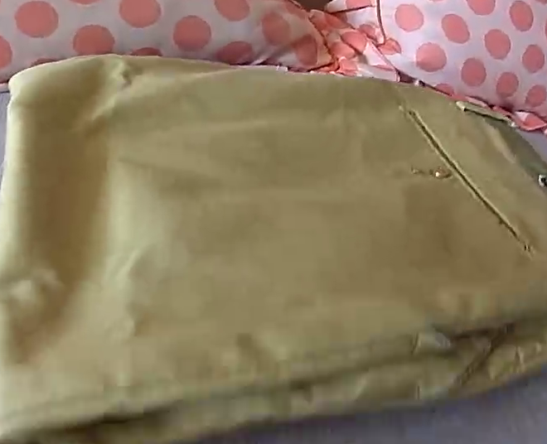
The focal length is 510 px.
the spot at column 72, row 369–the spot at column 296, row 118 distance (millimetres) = 195
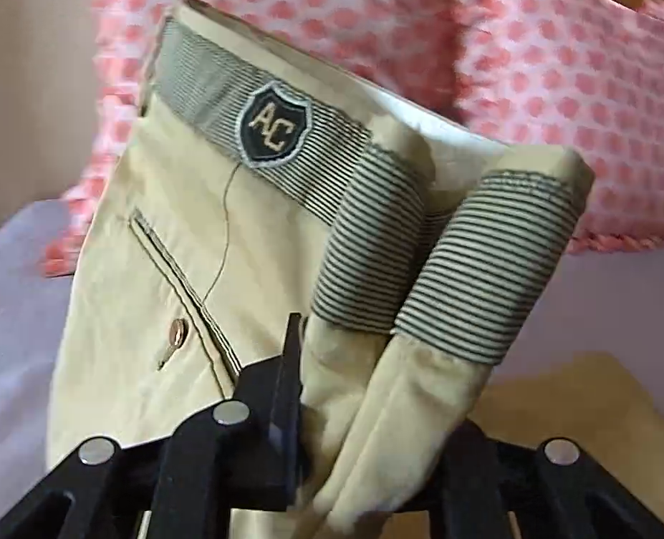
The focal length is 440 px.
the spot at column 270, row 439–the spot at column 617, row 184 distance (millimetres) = 571
